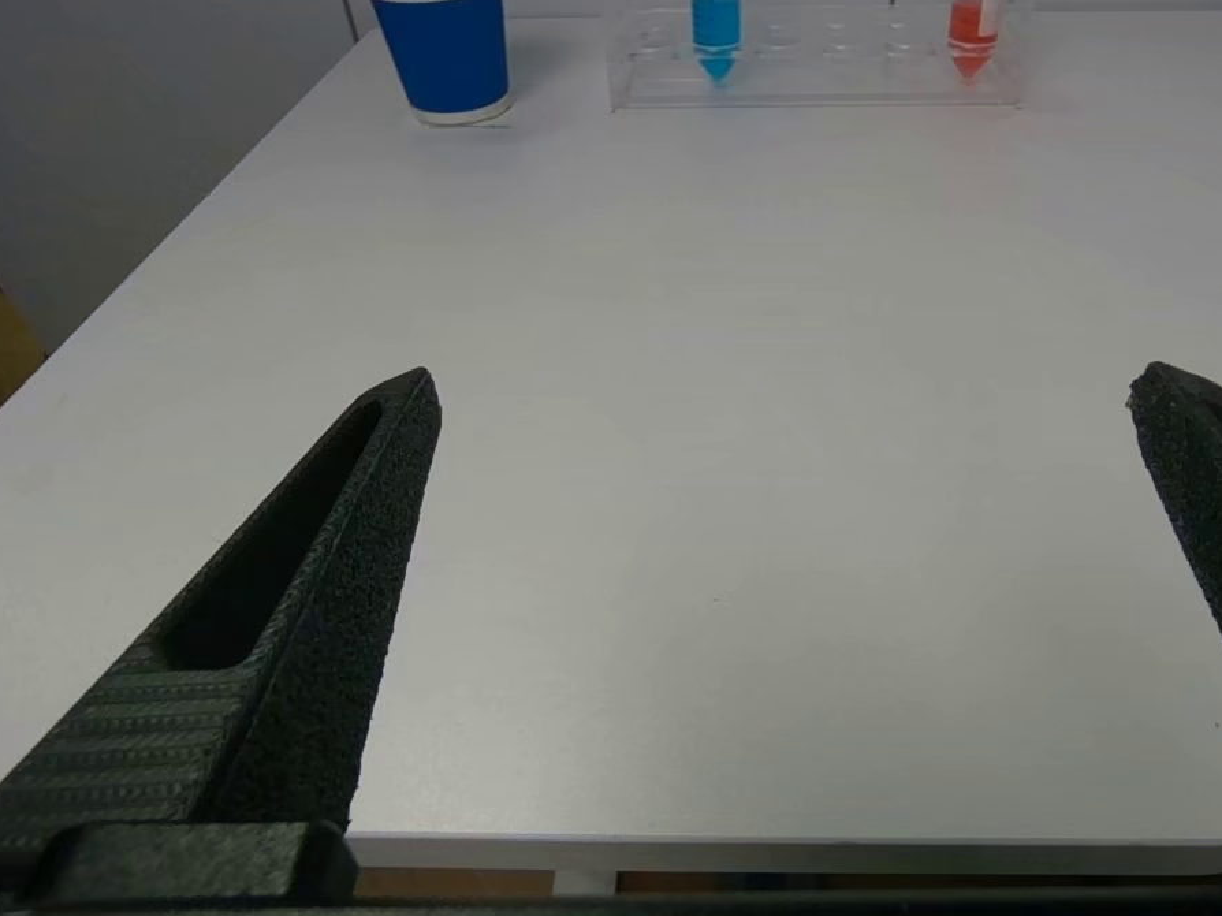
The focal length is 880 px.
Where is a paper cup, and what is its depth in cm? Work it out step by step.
Location: (446, 74)
Opposite edges: (383, 30), (503, 22)
Size in the image = √((503 − 383)² + (30 − 22)²) = 120 px
Actual size ≈ 6.3 cm
Depth = focal length × actual size / size in the image = 880 × 6.3 / 120 = 46.2 cm
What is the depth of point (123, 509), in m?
0.288
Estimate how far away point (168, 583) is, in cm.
26.5
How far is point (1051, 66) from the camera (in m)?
0.554
